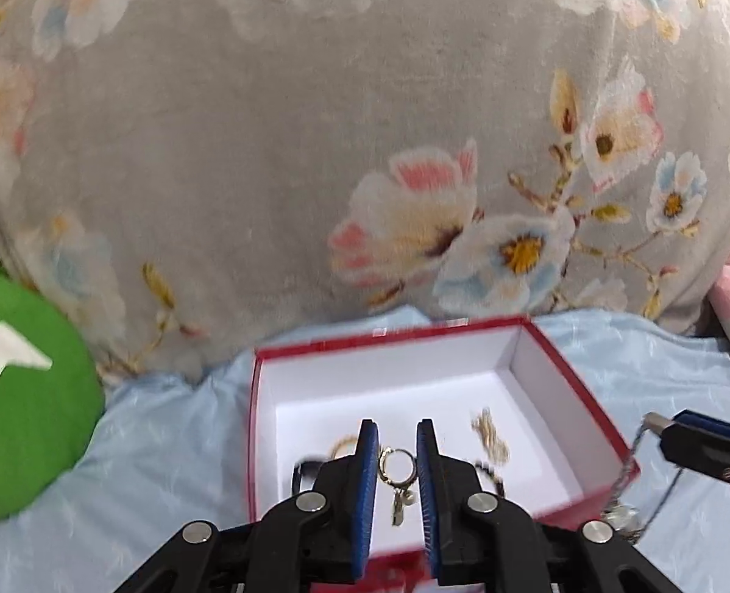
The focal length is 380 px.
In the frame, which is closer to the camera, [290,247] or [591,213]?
[290,247]

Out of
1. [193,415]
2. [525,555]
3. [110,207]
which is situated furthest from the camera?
[193,415]

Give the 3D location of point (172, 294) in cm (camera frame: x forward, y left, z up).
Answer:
(42.1, 23.8, 0.7)

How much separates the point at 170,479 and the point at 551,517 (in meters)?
0.377

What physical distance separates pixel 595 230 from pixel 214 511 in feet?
2.026

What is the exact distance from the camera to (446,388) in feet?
1.487

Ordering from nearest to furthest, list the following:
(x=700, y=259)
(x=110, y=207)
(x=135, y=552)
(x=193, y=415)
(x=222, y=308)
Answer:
1. (x=135, y=552)
2. (x=110, y=207)
3. (x=193, y=415)
4. (x=222, y=308)
5. (x=700, y=259)

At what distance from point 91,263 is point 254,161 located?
0.242m

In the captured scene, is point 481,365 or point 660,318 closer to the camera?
point 481,365

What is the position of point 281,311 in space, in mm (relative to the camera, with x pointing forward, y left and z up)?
(478, 109, -18)

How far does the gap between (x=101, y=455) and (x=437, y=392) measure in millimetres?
447

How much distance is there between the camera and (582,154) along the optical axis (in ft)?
1.319

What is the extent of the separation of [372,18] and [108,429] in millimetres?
566

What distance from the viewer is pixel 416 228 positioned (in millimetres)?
439

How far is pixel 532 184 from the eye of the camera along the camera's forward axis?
1.386ft

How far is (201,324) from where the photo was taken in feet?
1.493

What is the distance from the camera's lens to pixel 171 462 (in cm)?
35.1

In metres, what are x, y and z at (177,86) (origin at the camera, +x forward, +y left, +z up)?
(0.291, 0.184, 0.207)

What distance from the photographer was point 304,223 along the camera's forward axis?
1.342 feet

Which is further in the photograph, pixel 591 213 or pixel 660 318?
pixel 660 318

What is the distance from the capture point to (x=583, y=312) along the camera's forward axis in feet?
1.860

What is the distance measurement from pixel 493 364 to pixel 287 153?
358 mm

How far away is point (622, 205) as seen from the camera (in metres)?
0.455
